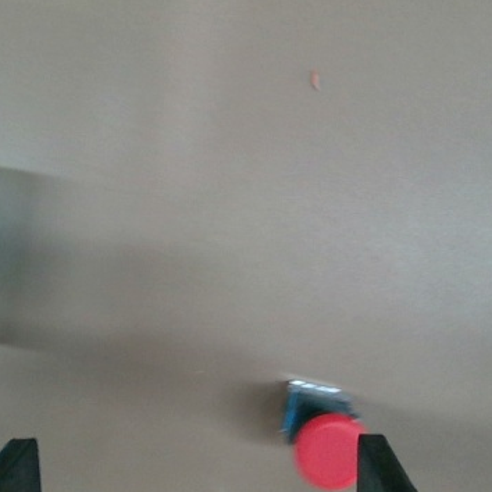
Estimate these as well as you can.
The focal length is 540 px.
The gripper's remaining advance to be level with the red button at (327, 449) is ten centimetres.
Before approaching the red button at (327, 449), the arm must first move six centimetres right and five centimetres down.
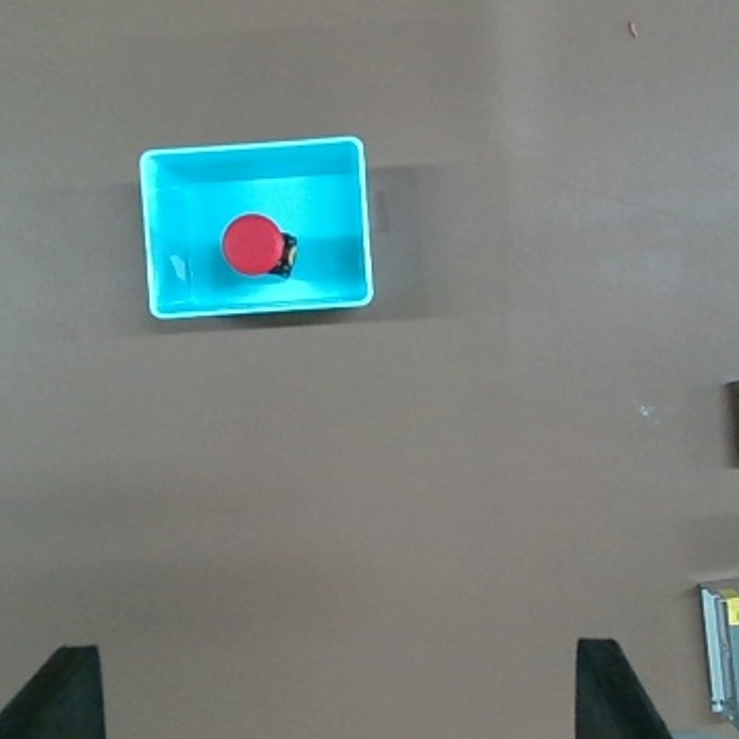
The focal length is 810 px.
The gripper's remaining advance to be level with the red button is thirty-five centimetres.
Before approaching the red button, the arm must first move eight centimetres left and ten centimetres up.
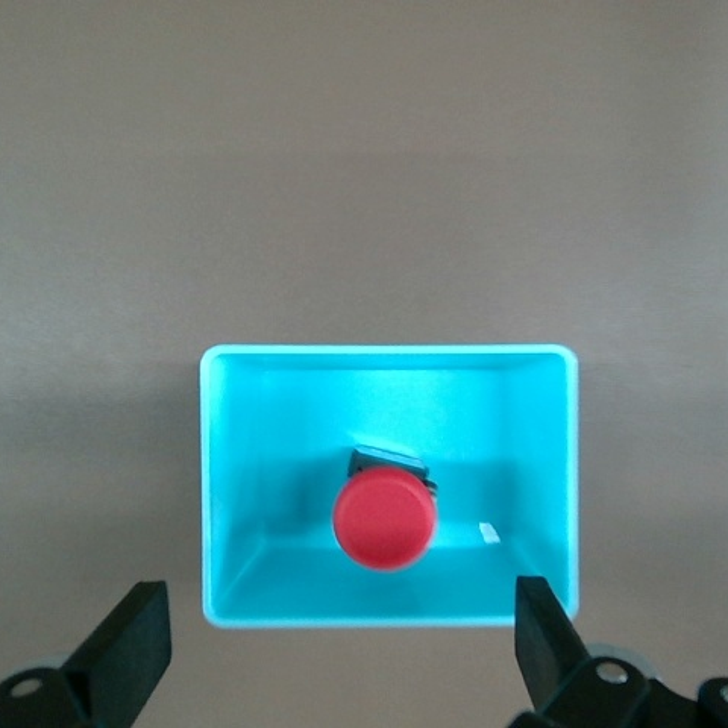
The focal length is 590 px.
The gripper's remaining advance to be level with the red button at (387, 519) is five centimetres.
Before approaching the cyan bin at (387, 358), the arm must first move one centimetre right and six centimetres up.
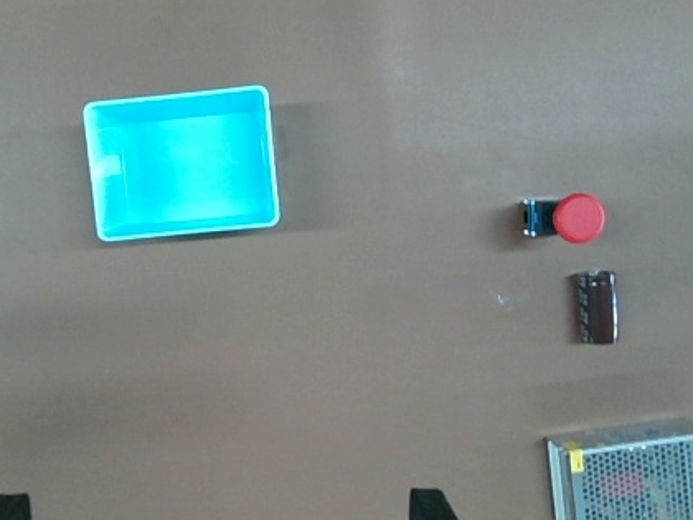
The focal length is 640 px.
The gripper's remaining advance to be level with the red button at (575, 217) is thirty-two centimetres.
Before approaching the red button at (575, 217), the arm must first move twenty-four centimetres right and seven centimetres up.
